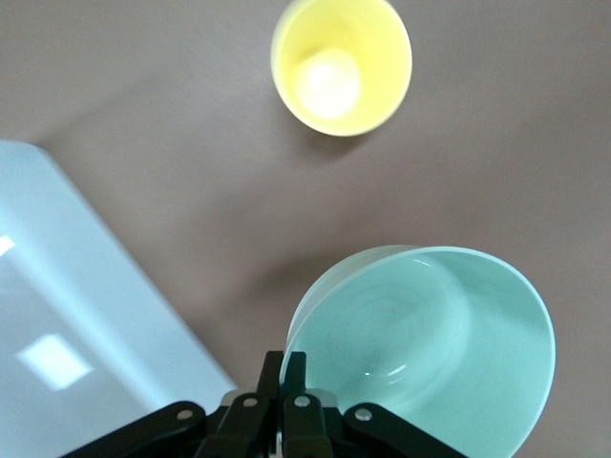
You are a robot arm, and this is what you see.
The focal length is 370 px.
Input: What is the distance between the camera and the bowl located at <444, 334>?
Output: About 20.1 centimeters.
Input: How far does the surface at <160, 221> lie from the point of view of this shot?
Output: About 29.8 centimeters.
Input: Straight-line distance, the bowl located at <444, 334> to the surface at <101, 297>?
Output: About 20.6 centimeters.
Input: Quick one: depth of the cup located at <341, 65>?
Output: About 27.3 centimeters.
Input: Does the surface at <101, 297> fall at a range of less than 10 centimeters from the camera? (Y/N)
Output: N.
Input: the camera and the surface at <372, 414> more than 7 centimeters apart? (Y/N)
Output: Y.
